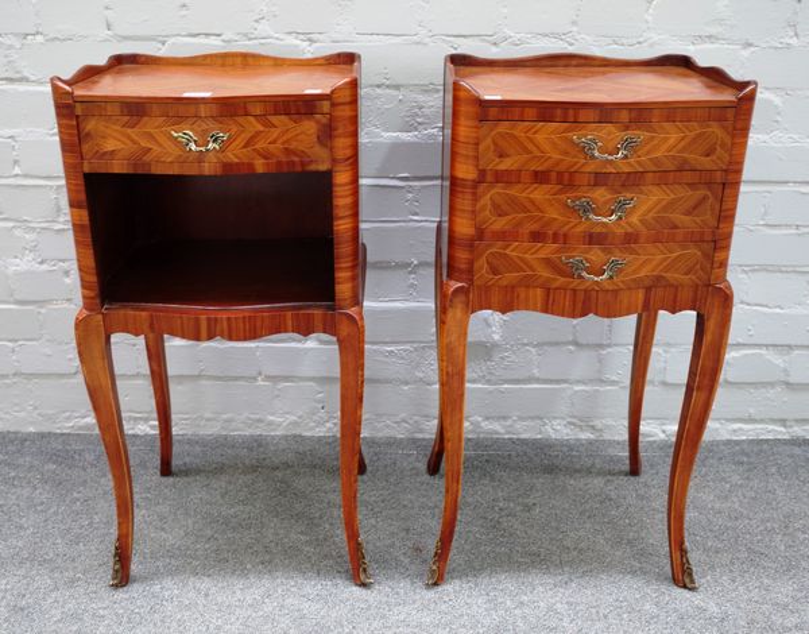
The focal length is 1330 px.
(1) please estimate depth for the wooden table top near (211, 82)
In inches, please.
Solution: Roughly 70.6 inches from the viewpoint.
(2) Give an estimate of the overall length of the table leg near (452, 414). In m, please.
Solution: Around 0.416 metres long.
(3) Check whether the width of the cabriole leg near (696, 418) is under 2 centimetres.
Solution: nope
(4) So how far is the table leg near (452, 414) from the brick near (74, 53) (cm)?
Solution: approx 83.3 centimetres
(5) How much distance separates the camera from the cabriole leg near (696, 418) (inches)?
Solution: 74.3 inches from the camera.
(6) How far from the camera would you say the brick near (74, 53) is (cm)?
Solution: Its depth is about 209.0 centimetres.
